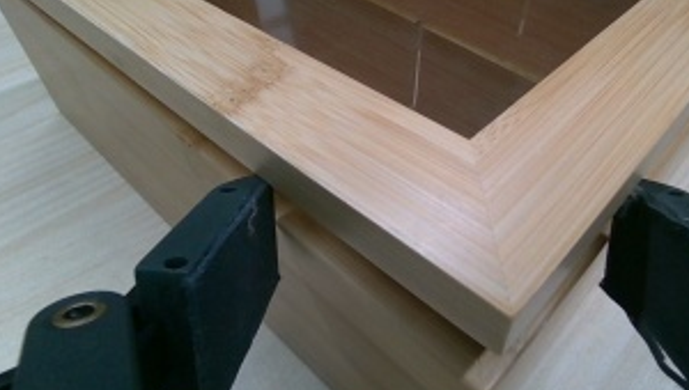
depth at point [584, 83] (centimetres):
8.9
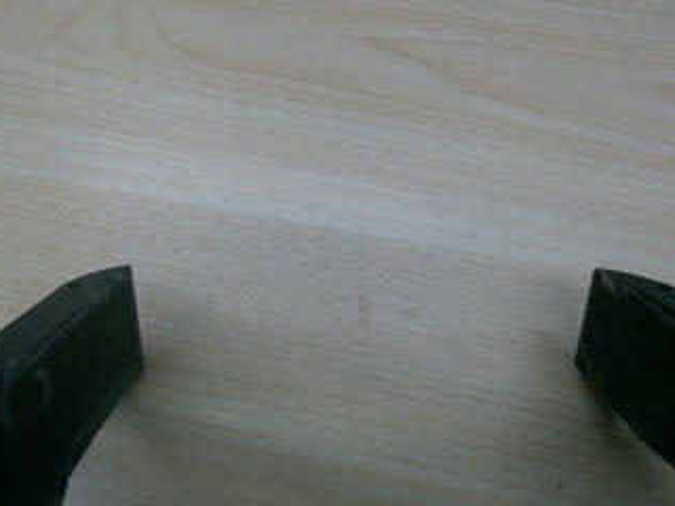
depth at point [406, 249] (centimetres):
11.0
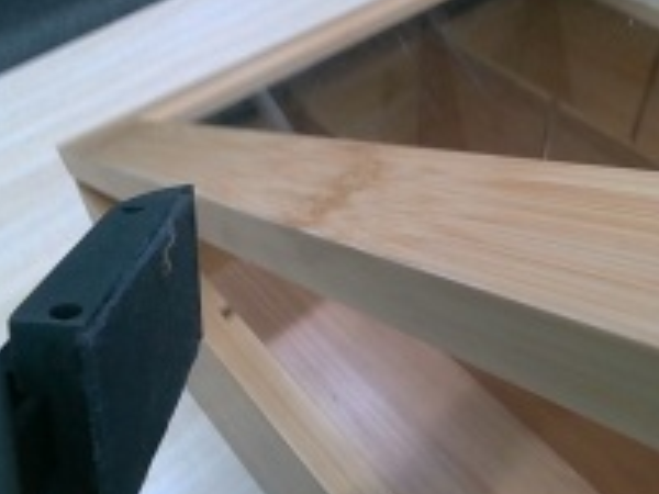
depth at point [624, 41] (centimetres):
29.0
